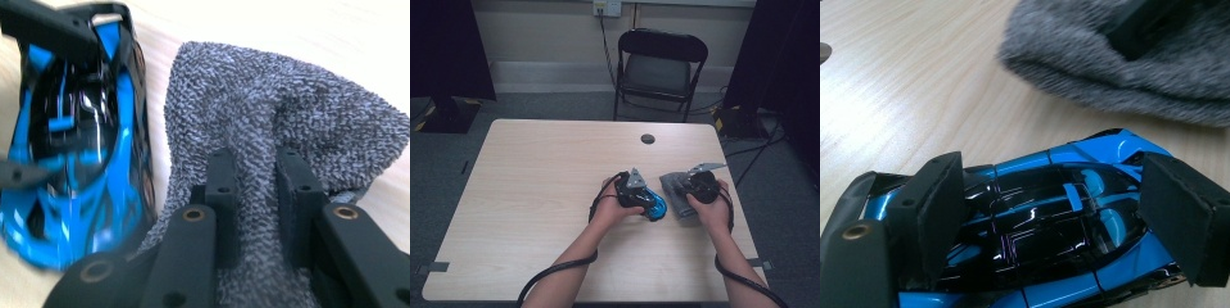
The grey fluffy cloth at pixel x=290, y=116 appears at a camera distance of 9.2 centimeters.
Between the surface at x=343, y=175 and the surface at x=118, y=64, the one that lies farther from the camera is the surface at x=118, y=64.
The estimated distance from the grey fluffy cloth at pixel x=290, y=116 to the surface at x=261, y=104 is 1.2 centimeters.
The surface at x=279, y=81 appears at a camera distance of 9.0 centimeters.
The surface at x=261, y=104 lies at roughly 8.8 centimeters from the camera.
